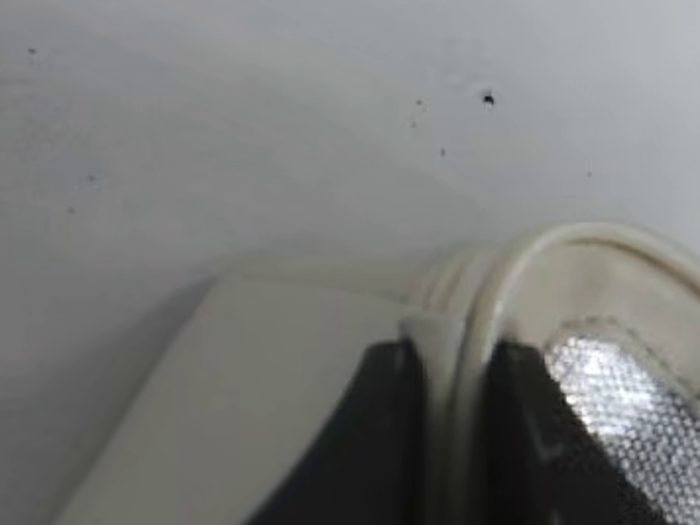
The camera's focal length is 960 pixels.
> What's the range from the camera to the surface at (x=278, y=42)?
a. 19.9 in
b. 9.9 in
b. 9.9 in
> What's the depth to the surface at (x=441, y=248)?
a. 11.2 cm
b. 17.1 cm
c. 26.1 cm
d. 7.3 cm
c. 26.1 cm
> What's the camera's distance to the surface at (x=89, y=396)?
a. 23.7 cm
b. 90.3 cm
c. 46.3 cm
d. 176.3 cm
a. 23.7 cm
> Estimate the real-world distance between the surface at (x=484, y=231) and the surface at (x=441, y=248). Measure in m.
0.014 m.
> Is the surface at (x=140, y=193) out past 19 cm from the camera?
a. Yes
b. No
a. Yes
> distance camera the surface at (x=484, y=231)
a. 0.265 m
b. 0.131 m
a. 0.265 m
